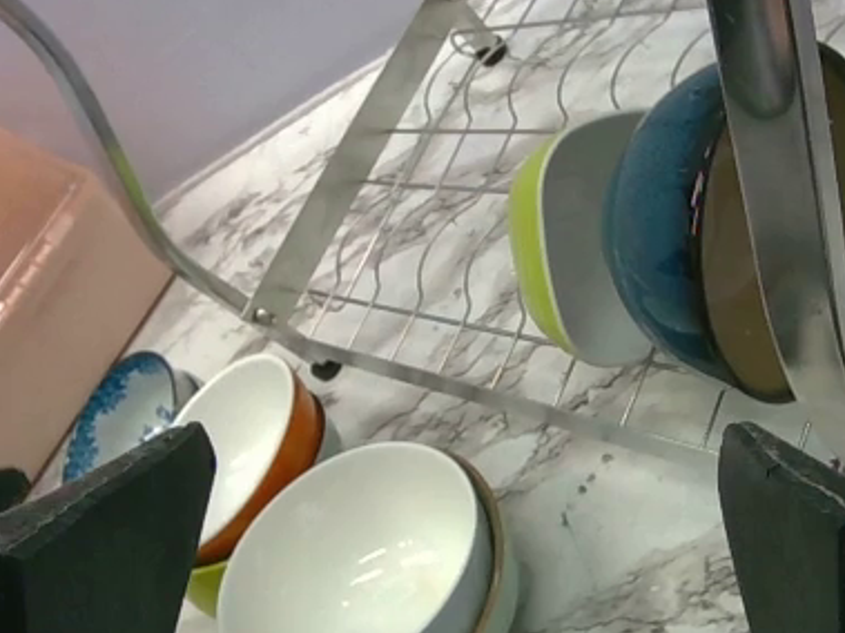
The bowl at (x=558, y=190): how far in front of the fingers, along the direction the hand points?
6.8 inches.
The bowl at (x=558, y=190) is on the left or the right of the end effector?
Right.
